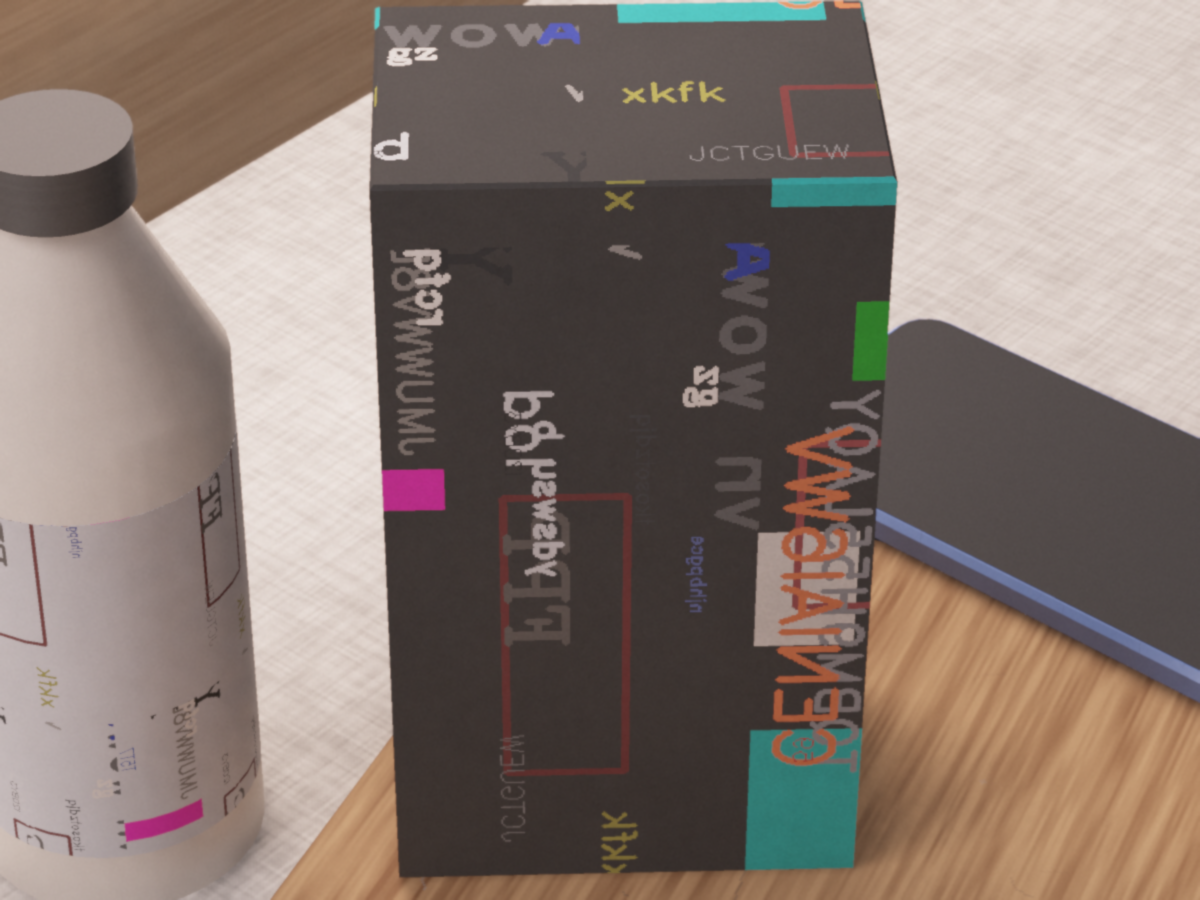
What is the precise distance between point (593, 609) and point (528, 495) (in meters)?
0.03

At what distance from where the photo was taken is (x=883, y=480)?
2.594 ft

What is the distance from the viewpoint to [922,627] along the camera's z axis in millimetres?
761

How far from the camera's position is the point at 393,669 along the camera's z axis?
66.2 cm

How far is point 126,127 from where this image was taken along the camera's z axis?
2.026ft

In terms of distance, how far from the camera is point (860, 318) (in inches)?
24.25

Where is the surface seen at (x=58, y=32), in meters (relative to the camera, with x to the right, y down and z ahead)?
(-0.151, -0.116, 0.950)

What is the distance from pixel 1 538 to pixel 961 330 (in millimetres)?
289

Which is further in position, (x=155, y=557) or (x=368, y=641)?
(x=368, y=641)

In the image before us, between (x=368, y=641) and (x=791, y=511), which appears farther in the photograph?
(x=368, y=641)

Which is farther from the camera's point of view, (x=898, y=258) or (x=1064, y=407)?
(x=898, y=258)

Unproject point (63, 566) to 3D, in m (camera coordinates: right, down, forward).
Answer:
(-0.100, 0.022, 0.638)

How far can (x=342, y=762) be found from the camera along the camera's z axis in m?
0.73

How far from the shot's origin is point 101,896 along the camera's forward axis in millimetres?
689

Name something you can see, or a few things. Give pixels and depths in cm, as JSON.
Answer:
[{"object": "box", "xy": [628, 429], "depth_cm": 62.9}]

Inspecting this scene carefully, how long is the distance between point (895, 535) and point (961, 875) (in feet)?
0.35

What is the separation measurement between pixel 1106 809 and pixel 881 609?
0.08 m

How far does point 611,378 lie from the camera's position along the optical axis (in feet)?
2.04
